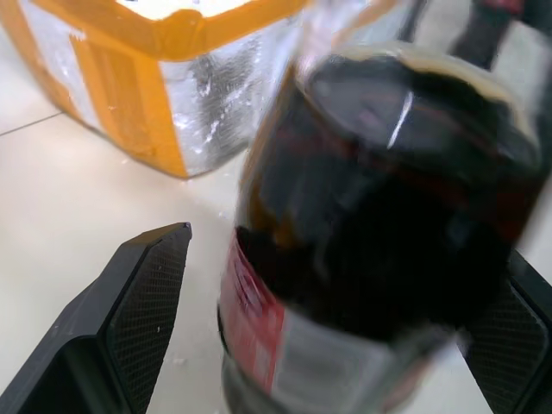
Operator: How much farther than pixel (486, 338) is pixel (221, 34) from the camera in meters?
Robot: 0.082
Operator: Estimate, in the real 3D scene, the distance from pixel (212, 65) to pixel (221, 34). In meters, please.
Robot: 0.015
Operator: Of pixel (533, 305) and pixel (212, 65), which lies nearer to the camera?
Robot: pixel (533, 305)
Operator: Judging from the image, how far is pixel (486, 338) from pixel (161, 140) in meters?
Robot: 0.172
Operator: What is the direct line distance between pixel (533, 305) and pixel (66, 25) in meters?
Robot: 0.209
